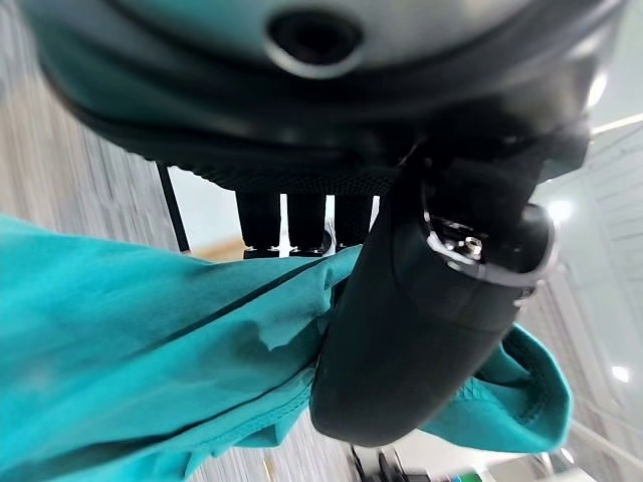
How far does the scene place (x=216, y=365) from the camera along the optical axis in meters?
0.093

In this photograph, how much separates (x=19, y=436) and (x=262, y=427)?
0.067 metres

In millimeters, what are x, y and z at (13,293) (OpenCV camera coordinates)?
(-103, 13, 96)

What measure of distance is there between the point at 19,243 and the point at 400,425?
13.8 cm

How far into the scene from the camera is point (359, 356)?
7.4 cm

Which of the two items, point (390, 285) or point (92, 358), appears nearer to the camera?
point (390, 285)

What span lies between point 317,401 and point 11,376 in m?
0.090

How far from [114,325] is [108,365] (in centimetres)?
1.2

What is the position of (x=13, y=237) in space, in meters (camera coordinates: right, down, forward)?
(-0.114, -0.005, 0.106)

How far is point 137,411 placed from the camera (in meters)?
0.093

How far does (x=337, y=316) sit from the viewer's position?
0.256 feet

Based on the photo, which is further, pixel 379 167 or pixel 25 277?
pixel 25 277

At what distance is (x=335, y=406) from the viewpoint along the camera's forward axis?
0.280ft

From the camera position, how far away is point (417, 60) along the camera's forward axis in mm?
47

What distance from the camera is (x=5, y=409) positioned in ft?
0.275

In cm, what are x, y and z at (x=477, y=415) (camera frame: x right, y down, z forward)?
(4.5, 5.1, 9.7)

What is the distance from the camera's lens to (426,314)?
6.2 cm

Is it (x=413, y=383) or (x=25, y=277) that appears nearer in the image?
(x=413, y=383)

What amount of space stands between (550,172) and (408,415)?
2.54 inches

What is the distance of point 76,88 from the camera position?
0.176ft

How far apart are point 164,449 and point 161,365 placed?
2.7 cm
